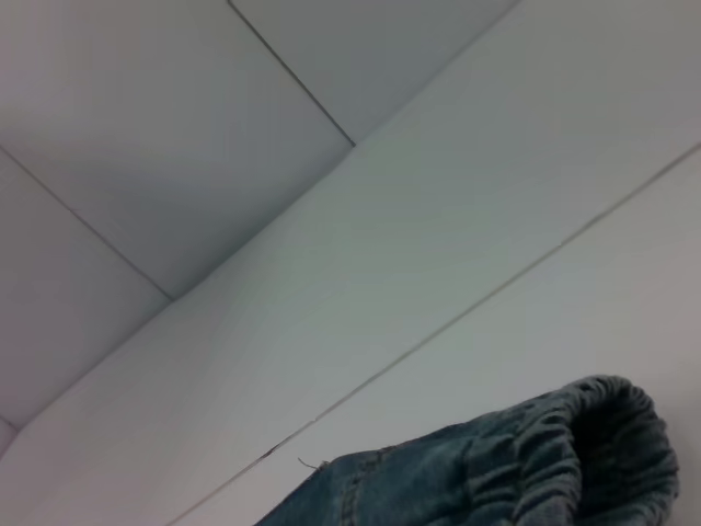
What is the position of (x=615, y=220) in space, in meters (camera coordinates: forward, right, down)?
(0.365, 0.141, -0.024)

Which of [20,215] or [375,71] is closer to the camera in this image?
[375,71]

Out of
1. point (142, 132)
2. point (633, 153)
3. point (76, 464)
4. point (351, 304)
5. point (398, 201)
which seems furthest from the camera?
point (142, 132)

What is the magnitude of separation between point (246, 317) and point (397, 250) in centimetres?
24.5

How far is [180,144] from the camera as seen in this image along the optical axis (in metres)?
0.898

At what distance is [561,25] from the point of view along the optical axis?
0.671 meters

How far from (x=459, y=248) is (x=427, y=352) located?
0.101m

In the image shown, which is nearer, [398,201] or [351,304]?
[351,304]

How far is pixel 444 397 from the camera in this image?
0.358 metres

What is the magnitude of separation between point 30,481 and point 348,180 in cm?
57.7

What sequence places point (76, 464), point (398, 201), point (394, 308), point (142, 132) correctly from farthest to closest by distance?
point (142, 132) > point (76, 464) > point (398, 201) > point (394, 308)

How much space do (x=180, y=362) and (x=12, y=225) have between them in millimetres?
383

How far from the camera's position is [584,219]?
388 millimetres

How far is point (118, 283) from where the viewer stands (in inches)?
40.08

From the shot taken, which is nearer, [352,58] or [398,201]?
[398,201]

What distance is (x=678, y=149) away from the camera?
37.2 cm

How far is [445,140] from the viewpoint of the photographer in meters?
0.671

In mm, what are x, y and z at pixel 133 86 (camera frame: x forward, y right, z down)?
(862, -289, -230)

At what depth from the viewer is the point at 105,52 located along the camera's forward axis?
841 mm

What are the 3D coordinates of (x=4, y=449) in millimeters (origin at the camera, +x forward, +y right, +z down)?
(1135, -598, 315)

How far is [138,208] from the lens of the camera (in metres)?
0.950

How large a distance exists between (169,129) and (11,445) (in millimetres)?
646

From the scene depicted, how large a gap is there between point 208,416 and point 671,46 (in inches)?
18.60
